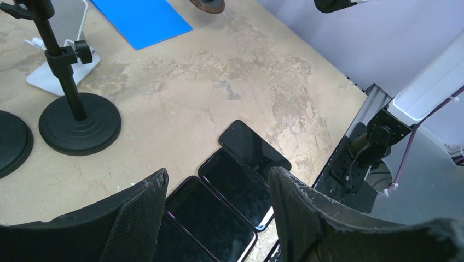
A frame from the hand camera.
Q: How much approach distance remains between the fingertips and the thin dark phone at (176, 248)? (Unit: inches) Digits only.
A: 0.8
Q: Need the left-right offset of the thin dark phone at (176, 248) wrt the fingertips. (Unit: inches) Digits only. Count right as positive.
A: -3.0
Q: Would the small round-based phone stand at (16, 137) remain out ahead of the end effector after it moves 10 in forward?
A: Nope
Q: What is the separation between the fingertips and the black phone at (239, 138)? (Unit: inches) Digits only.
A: 12.2
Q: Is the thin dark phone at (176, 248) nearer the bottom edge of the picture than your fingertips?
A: Yep
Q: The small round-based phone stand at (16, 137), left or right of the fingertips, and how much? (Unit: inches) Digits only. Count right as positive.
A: -11.8
